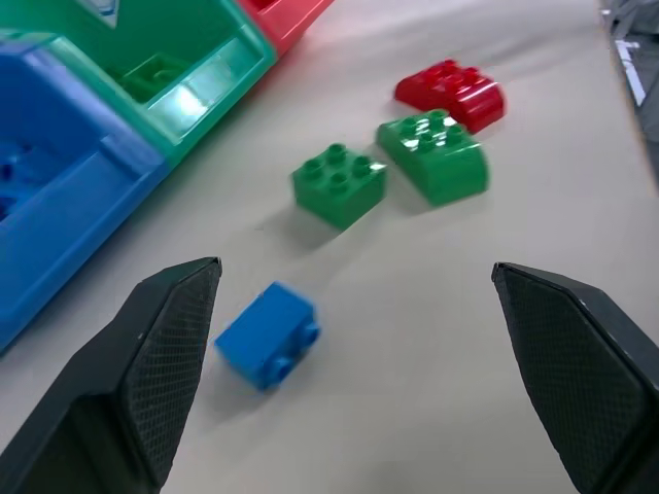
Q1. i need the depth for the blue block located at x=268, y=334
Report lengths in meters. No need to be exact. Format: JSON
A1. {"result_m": 0.13}

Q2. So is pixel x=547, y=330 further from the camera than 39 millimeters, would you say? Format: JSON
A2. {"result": true}

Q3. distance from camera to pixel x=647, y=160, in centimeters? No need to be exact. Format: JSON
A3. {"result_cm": 19}

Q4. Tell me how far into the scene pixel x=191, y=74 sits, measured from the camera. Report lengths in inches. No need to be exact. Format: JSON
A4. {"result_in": 8}

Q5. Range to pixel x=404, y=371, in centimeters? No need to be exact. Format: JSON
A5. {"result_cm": 13}

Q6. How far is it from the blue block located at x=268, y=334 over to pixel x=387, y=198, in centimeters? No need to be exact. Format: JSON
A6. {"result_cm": 10}

